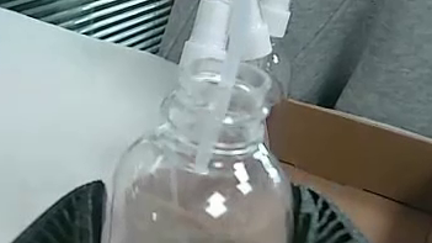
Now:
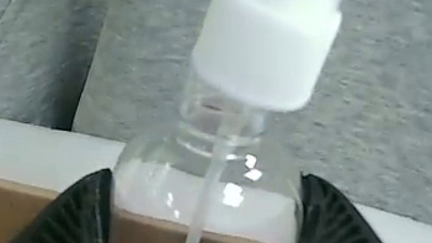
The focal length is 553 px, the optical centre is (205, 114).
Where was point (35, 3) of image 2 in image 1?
[329, 38]
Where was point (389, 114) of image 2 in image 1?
out of view
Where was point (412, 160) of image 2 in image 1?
out of view
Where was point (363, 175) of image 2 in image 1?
out of view
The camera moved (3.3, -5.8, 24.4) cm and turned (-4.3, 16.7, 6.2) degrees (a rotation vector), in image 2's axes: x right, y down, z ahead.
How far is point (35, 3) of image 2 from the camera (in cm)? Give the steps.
Same point in image 1: (329, 38)
Lens distortion: small
Without the rotation = (329, 38) rotated by (4.3, -16.7, -6.2) degrees = (155, -7)
Parallax in x = 155 - 35 = 120 px
Pixels from centre = 155 - 205 = -50 px
Depth = (focal length × move right - pixels from centre × move ahead) / parallax = (553 × 3.3 - (-50) × 24.4) / 120 = (1824.9 - (-1220)) / 120 = 3044.9 / 120 = 25.4 cm
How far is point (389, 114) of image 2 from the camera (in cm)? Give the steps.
Same point in image 1: out of view, so can't triangulate
Estimated depth ≈ 23.2 cm
